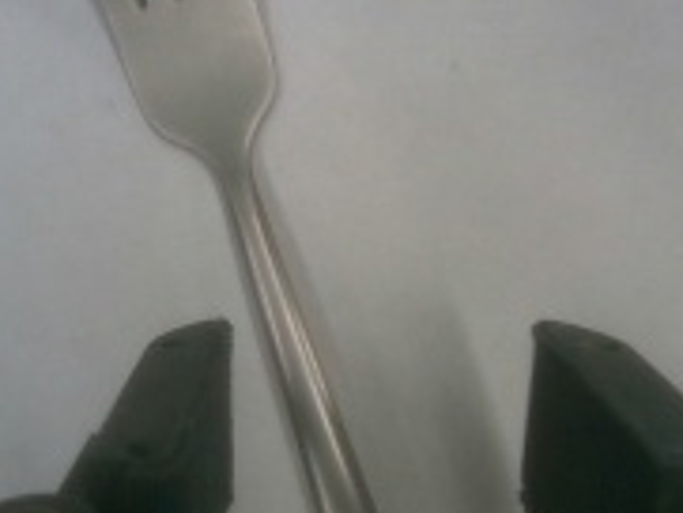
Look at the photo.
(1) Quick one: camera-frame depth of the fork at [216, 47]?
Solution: 0.136 m
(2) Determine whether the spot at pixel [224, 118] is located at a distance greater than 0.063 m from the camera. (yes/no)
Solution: yes
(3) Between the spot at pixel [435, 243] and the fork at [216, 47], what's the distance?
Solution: 0.048 m
